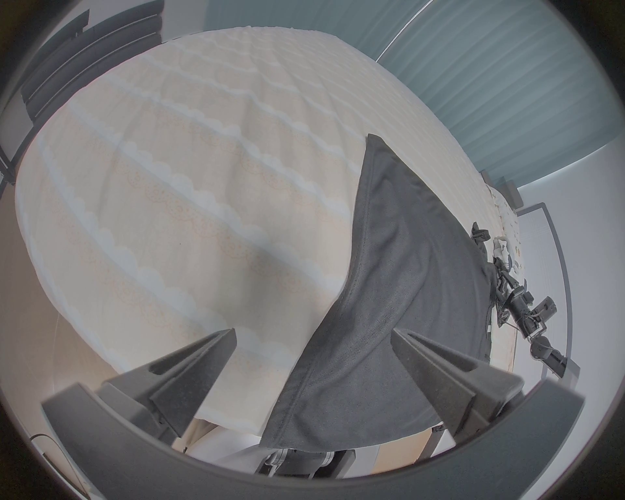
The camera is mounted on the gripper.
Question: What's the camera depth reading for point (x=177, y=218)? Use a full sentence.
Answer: Point (x=177, y=218) is at a depth of 111 mm.

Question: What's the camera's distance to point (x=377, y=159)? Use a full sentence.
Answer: The depth at point (x=377, y=159) is 227 mm.

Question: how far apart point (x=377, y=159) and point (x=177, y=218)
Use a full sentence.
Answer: The estimated distance from point (x=177, y=218) to point (x=377, y=159) is 261 mm.

